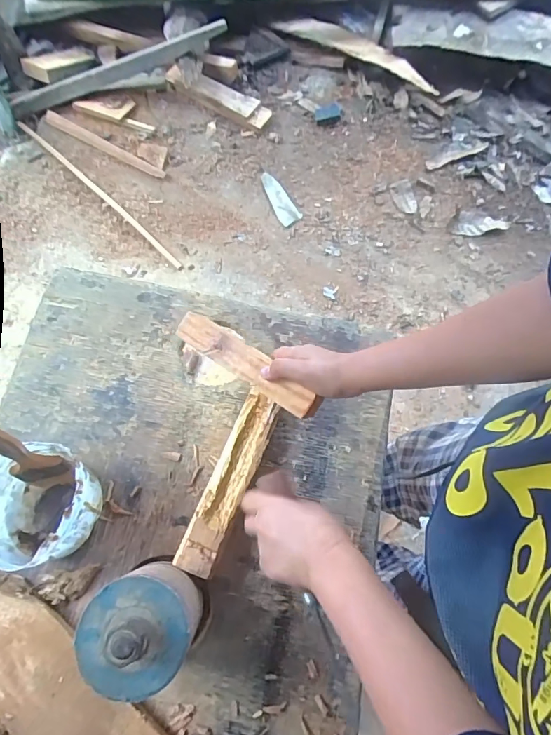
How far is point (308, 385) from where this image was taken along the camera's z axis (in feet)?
1.671

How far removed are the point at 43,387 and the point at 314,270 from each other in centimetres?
103.6

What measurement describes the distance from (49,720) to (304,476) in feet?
1.283

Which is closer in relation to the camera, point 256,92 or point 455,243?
point 455,243

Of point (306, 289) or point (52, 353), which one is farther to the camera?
point (306, 289)

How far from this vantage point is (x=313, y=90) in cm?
179.1

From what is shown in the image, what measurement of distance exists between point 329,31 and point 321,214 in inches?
35.41

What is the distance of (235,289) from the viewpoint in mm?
1476

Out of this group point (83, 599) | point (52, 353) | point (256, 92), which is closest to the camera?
point (83, 599)

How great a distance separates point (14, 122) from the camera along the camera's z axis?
164.3 cm

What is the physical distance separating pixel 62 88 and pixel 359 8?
1.242 m

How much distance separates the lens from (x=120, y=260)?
1481 mm

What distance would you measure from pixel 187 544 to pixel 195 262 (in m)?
1.100

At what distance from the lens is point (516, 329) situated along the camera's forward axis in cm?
39.7

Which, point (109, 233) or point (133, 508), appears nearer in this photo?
point (133, 508)

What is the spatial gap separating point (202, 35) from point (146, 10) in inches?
14.00

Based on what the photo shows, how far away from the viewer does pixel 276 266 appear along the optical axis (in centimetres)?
150.9

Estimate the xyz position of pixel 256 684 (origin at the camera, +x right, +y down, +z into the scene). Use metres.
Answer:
(-0.022, 0.372, 0.543)

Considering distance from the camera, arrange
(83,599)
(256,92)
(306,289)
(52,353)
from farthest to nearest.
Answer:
(256,92) → (306,289) → (52,353) → (83,599)

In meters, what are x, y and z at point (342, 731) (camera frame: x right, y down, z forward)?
(0.077, 0.418, 0.530)

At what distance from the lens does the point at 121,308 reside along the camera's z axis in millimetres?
682

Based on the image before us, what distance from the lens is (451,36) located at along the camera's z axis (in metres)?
1.742

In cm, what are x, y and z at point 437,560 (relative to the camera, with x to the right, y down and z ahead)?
(9.8, 11.7, 28.0)
